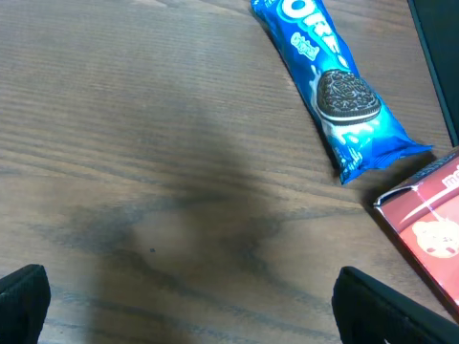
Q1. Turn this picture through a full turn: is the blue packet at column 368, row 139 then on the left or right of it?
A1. Right.

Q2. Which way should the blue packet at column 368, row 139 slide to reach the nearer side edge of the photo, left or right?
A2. Right.

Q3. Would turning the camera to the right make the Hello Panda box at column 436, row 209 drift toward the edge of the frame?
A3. No.

